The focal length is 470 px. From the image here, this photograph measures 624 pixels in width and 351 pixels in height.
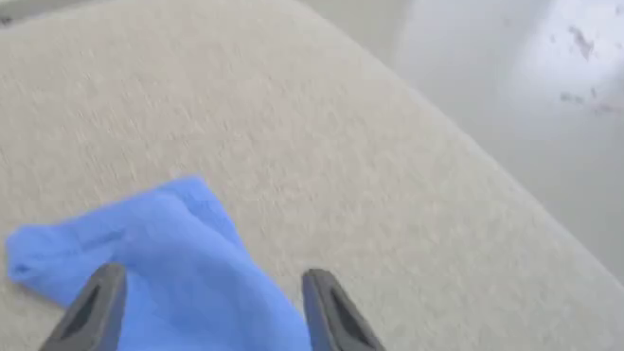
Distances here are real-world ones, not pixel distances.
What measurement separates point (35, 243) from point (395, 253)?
173mm

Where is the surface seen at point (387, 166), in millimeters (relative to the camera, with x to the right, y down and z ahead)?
(40, -4, 282)

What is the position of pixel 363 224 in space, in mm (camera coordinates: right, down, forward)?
(25, 25, 248)

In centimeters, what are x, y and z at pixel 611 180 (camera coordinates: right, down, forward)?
(43.4, 1.2, 81.3)

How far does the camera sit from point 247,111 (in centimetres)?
30.7

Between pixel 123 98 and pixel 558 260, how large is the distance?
0.262 meters

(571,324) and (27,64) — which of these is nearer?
(571,324)

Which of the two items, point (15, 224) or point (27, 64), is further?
point (27, 64)

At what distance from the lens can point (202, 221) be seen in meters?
0.217

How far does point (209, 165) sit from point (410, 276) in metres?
0.120

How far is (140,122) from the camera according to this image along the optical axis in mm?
287

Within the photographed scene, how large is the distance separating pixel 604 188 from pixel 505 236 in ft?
2.069

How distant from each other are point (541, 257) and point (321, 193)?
0.107m

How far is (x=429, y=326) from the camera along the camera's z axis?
214 mm

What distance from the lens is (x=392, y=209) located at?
258mm

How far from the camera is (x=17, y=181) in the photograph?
237mm

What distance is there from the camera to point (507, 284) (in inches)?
9.27

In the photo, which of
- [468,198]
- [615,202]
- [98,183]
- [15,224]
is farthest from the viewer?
[615,202]

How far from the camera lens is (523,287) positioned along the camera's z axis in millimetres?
236

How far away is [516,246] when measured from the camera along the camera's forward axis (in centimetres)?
25.2

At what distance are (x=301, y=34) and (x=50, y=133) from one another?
0.192 meters

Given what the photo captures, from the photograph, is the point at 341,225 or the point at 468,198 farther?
the point at 468,198

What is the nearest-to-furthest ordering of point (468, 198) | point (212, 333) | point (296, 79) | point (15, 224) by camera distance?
point (212, 333), point (15, 224), point (468, 198), point (296, 79)
